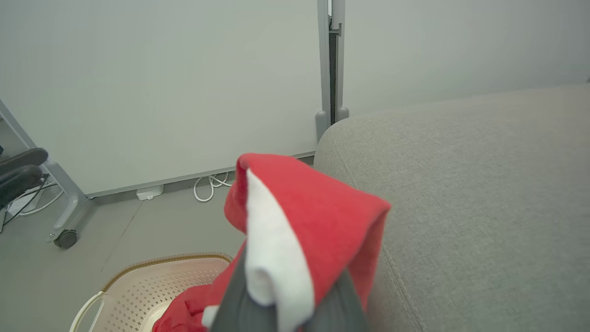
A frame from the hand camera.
Given the basket at column 152, row 281 and the surface at column 437, row 275, the farther one from the lens is the basket at column 152, row 281.
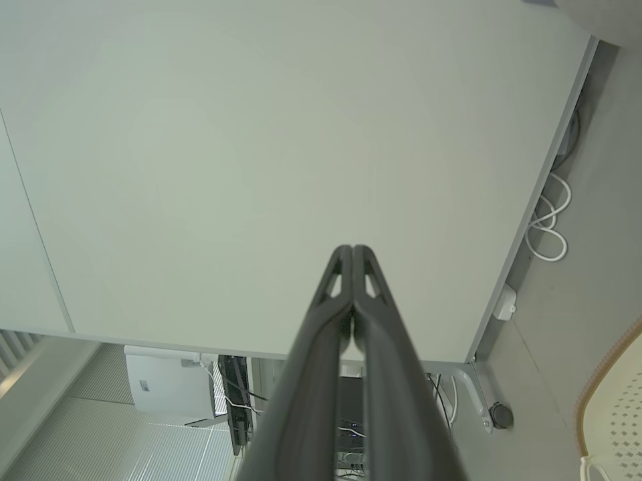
Given the surface at column 367, row 220 and the surface at column 489, row 340, the farther one from the lens is the surface at column 489, row 340.
